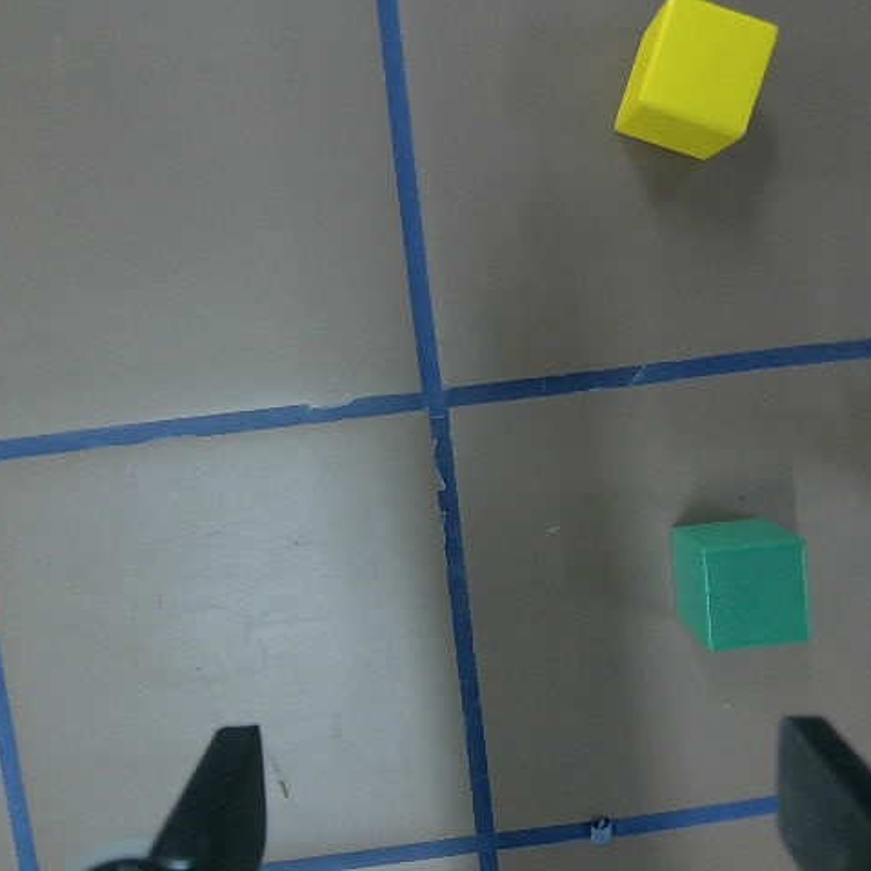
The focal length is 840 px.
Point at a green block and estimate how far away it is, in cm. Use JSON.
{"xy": [744, 584], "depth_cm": 39.4}
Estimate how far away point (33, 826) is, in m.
0.447
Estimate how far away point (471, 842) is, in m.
0.456
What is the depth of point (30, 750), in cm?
44.2
